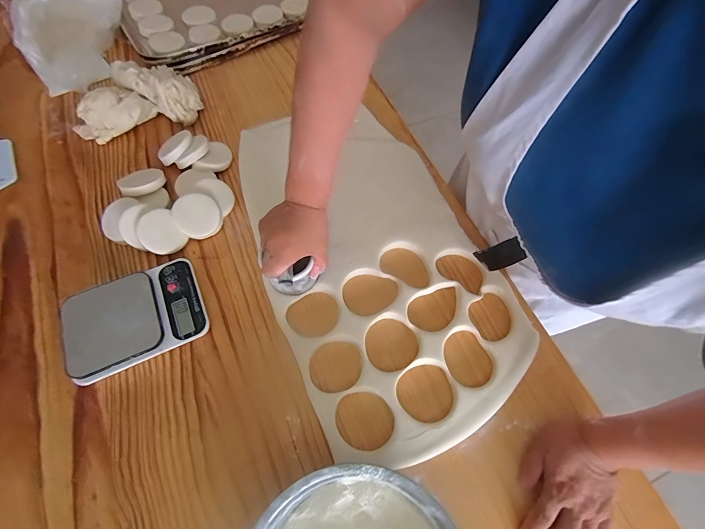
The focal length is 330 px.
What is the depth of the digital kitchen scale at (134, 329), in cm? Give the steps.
Opposite edges: (62, 347), (200, 290)
True span ~ 21.2 cm
Apparent span = sqrt((200 - 62)**2 + (347 - 290)**2) = 149 px
Depth = focal length * true span / apparent span = 330 * 21.2 / 149 = 47.0 cm
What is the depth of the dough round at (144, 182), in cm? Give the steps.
Opposite edges: (119, 190), (164, 175)
True span ~ 8.2 cm
Apparent span = sqrt((164 - 119)**2 + (190 - 175)**2) = 47 px
Depth = focal length * true span / apparent span = 330 * 8.2 / 47 = 57.6 cm
